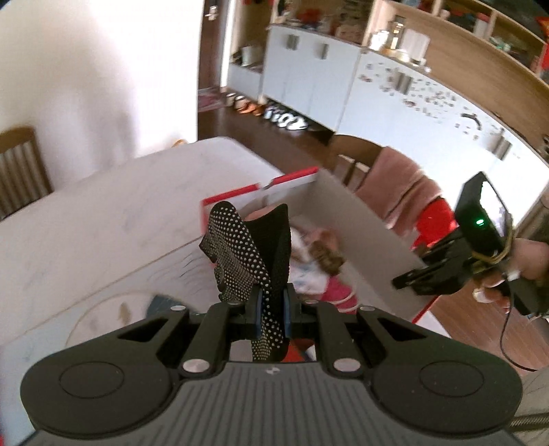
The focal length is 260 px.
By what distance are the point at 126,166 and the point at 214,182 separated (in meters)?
0.218

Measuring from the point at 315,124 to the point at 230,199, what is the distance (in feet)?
7.041

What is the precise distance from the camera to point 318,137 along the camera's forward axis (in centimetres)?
226.8

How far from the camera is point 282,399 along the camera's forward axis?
0.157 ft

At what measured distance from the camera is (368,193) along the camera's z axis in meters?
0.727

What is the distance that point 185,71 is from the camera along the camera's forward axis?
1051 millimetres

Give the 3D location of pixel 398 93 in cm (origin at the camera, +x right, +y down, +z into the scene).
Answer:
(88.8, -93.9, 145.2)

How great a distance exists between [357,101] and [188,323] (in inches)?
80.48

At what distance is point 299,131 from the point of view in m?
2.336

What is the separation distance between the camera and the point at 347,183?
0.808m

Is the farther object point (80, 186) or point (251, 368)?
point (80, 186)

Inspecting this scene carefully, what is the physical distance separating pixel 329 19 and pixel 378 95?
957mm

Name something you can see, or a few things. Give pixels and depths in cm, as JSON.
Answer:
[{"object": "dotted glove", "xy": [247, 254], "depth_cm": 13.6}, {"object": "table", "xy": [103, 223], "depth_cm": 39.4}, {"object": "open red-and-white cardboard box", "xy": [360, 223], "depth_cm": 37.3}]

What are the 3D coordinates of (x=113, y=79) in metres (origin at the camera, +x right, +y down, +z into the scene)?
(-0.686, -0.649, 0.820)

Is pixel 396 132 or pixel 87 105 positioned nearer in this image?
pixel 87 105

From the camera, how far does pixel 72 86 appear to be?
0.692 m

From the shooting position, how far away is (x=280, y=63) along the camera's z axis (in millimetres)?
2043

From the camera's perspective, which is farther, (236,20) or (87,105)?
(236,20)
